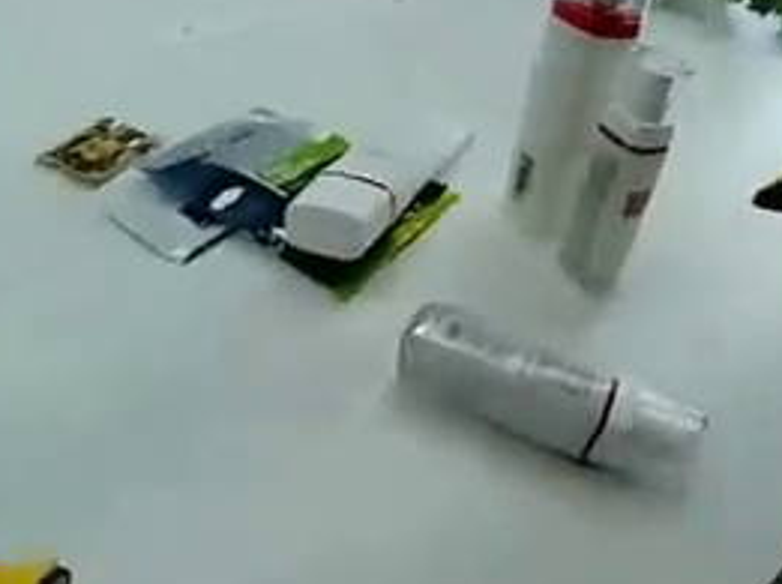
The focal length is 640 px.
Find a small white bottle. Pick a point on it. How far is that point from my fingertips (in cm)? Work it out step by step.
Where the fingertips would meet: at (443, 533), depth ≈ 12.4 cm
Small white bottle: at (630, 139), depth ≈ 27.3 cm
Forward = object depth - fingertip depth = 27.3 - 12.4 = 14.9 cm
Right of the fingertips ≈ 8.1 cm
Down from the fingertips ≈ -11.8 cm
Distance = √(forward² + right² + down²) = √(14.9² + 8.1² + (-11.8)²) = 20.7 cm
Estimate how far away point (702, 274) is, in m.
0.360
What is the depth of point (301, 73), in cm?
47.2
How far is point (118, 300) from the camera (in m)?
0.262
